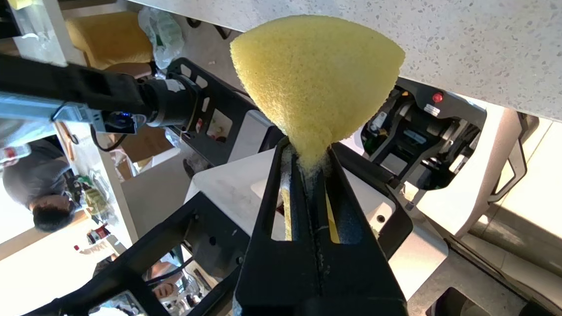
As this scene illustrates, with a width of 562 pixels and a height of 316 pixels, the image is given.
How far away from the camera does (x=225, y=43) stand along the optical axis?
5.959 feet

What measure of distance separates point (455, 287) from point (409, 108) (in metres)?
0.72

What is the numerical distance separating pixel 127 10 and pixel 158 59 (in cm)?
35.1

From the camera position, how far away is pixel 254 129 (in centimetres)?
54.3

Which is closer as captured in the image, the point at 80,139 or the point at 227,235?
the point at 227,235

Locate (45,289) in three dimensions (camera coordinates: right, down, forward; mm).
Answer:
(-2338, 1301, 3058)

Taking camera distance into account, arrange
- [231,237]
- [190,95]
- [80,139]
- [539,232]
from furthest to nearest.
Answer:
[80,139] > [539,232] > [190,95] > [231,237]

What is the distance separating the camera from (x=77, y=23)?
1.82m

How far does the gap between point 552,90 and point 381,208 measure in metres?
0.23

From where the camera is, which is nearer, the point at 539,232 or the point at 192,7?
the point at 192,7

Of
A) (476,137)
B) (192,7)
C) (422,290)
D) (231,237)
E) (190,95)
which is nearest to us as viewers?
(231,237)

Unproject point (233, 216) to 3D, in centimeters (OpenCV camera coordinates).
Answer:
(-4.4, 5.3, 29.1)

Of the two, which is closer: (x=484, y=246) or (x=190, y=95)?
(x=190, y=95)

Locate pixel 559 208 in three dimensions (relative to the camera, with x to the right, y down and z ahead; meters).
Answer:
(0.907, 0.165, 1.046)

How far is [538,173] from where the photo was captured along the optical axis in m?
1.05

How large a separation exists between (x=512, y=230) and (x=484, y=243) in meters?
0.10

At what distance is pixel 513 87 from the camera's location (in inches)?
11.16

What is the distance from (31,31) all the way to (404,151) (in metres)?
1.36

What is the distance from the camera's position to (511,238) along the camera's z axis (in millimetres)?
1168

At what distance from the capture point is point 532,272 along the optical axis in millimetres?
1106

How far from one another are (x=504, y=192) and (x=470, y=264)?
0.68 metres

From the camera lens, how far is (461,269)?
40.4 cm

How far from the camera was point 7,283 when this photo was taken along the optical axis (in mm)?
2987
